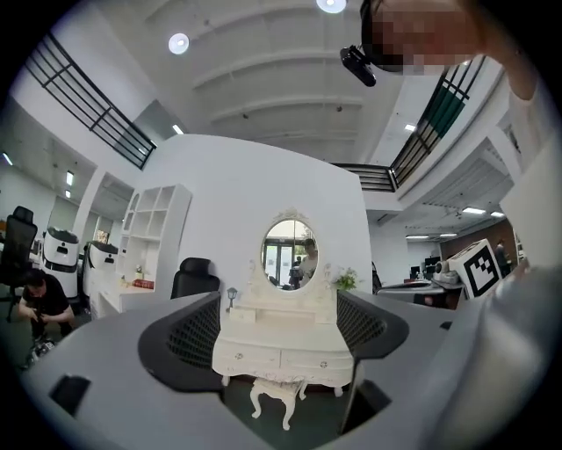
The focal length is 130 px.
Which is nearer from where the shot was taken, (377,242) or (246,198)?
(246,198)

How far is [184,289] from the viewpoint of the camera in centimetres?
95.8

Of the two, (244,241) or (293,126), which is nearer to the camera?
(244,241)

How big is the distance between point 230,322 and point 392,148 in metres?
5.413

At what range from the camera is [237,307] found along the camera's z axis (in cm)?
78.9

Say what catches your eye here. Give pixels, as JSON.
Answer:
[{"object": "table", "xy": [284, 352]}, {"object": "small white stool", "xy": [279, 392]}]

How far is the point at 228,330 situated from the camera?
60.3 cm

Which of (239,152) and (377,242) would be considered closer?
(239,152)

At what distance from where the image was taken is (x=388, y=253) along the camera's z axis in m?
3.067

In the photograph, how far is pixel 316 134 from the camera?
4005 mm

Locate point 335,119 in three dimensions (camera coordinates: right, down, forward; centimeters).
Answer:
(176.2, -335.5, 336.7)

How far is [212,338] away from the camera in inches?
2.41

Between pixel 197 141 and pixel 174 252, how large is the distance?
1924mm

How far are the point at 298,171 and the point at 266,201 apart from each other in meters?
0.440

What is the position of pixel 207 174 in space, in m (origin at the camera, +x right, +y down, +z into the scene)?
(-0.935, -0.657, 1.518)

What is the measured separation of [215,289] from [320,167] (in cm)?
148.0

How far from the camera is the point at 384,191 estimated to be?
8.708 ft

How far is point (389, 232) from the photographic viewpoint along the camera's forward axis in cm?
324.6
